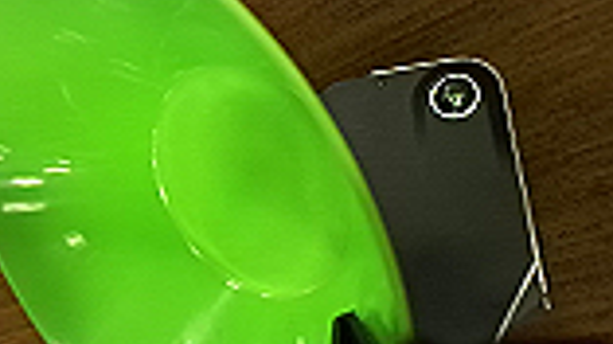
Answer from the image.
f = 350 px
Prompt: How much greater is the camera distance to the lime green bowl at column 173, row 197 than to point column 365, row 306?
Response: 58mm

Prompt: How much greater is the camera distance to point column 572, row 306 than to point column 236, row 103?
Response: 469mm

Prompt: How much greater is the camera distance to point column 458, row 279 than to point column 95, row 326?
Response: 259mm

